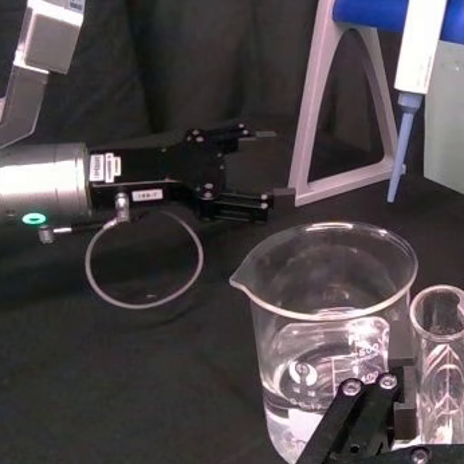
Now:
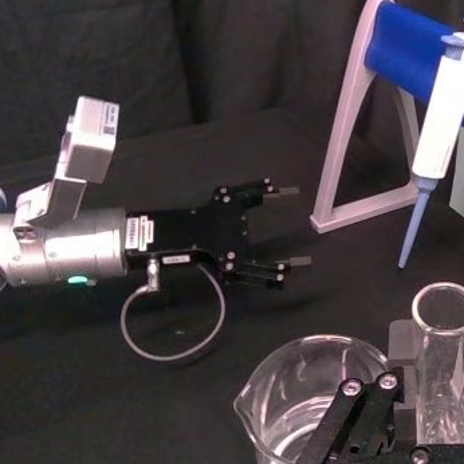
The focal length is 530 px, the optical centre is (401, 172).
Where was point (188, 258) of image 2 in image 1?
[160, 193]
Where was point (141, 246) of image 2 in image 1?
[107, 178]
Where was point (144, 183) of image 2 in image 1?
hidden
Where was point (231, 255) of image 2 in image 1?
[209, 186]
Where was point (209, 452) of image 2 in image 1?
[196, 397]
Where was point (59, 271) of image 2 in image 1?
[13, 205]
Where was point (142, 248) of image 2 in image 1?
[109, 181]
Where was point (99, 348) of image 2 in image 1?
[58, 318]
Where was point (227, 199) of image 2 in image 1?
[200, 139]
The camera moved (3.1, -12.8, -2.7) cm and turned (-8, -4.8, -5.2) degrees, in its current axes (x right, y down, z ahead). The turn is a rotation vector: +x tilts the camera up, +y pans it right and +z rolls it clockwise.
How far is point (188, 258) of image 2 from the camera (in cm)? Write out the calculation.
Same point in image 1: (160, 193)
Lens distortion: small
Without the rotation = (160, 193) rotated by (8, 4.8, 5.2) degrees = (213, 100)
Disparity in y = 100 - 258 = -158 px
Pixels from centre = 100 - 172 = -72 px
Depth = (focal length · move down - pixels from centre · move ahead) / disparity = (530 · (-12.8) - (-72) · (-2.7)) / (-158) = (-6784 - 194.4) / (-158) = -6978.4 / (-158) = 44.2 cm
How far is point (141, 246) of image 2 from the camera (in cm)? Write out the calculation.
Same point in image 1: (107, 178)
Lens distortion: small
Without the rotation = (107, 178) rotated by (8, 4.8, 5.2) degrees = (164, 81)
Disparity in y = 81 - 246 = -165 px
Pixels from centre = 81 - 172 = -91 px
Depth = (focal length · move down - pixels from centre · move ahead) / disparity = (530 · (-12.8) - (-91) · (-2.7)) / (-165) = (-6784 - 245.7) / (-165) = -7029.7 / (-165) = 42.6 cm
